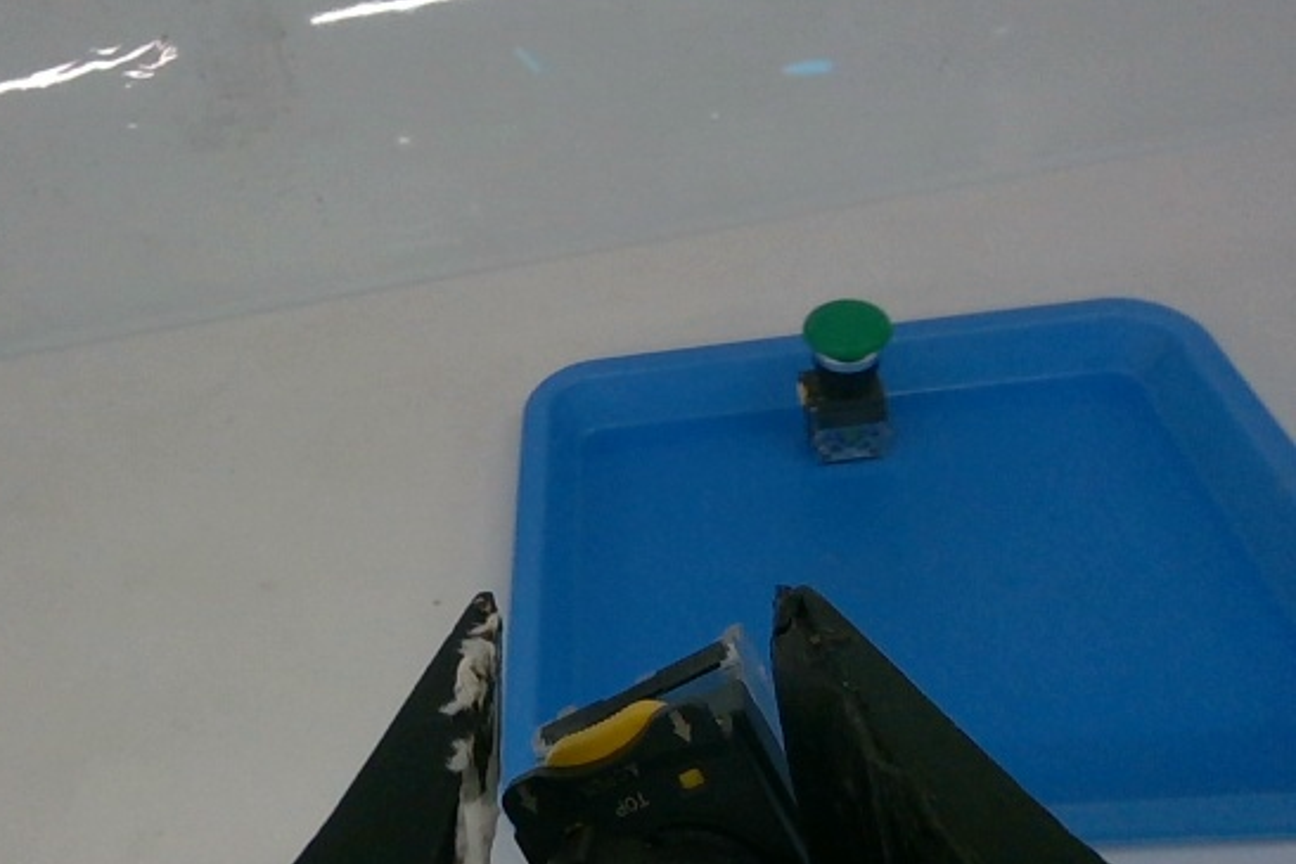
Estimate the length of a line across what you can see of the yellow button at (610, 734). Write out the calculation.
Physical size ≈ 1.2 cm
Edges: (547, 766), (662, 709)
Size in the image = √((662 - 547)² + (766 - 709)²) = 128 px
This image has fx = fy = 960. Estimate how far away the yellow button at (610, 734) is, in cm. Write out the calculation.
Depth = focal length · physical size / size in the image = 960 · 1.2 / 128 = 9.0 cm
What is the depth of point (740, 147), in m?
0.63
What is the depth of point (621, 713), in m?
0.09
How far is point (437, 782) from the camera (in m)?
0.07
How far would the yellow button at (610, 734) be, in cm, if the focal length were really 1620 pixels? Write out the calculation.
Depth = focal length · physical size / size in the image = 1620 · 1.2 / 128 = 15.2 cm
